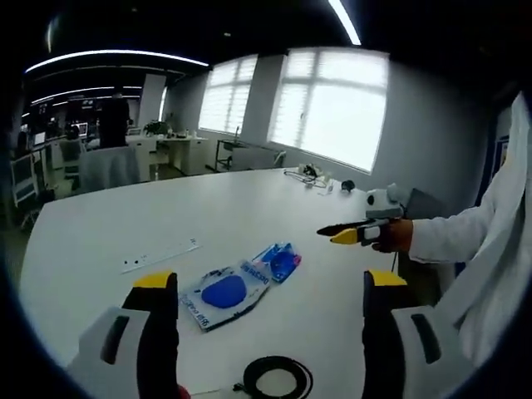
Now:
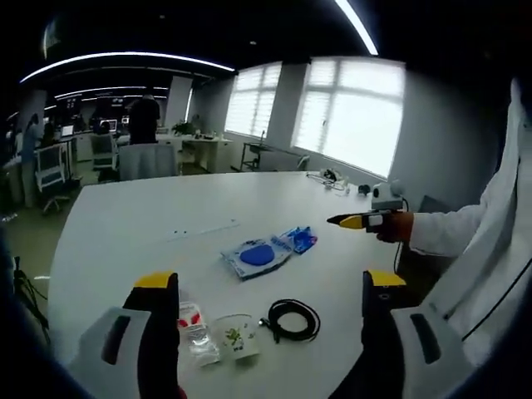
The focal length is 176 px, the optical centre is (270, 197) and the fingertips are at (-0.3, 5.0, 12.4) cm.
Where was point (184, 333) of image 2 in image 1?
out of view
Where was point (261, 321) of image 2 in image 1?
[235, 386]
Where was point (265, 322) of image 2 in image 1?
[241, 388]
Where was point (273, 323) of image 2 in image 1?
[251, 388]
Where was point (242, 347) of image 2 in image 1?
out of view
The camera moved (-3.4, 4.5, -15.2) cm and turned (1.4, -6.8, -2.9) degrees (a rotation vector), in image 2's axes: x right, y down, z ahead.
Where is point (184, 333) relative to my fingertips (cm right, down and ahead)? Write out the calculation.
Match in image 1: out of view, so can't triangulate
Depth by eye ≈ 19.9 cm
Right of the camera ≈ -14.3 cm
Down from the camera ≈ 22.6 cm
From the fingertips = (right, down, depth) - fingertips = (-14.3, 22.6, 19.9) - (-0.3, 5.0, 12.4) = (-14.0, 17.6, 7.5) cm
Is that point where the fingertips would close? no
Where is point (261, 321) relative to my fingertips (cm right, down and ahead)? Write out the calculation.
Match in image 1: (235, 386)
Lens distortion: too large to triangulate
Depth by eye ≈ 29.4 cm
Right of the camera ≈ -1.9 cm
Down from the camera ≈ 25.2 cm
From the fingertips = (right, down, depth) - fingertips = (-1.9, 25.2, 29.4) - (-0.3, 5.0, 12.4) = (-1.6, 20.2, 17.0) cm
Is that point where the fingertips would close? no
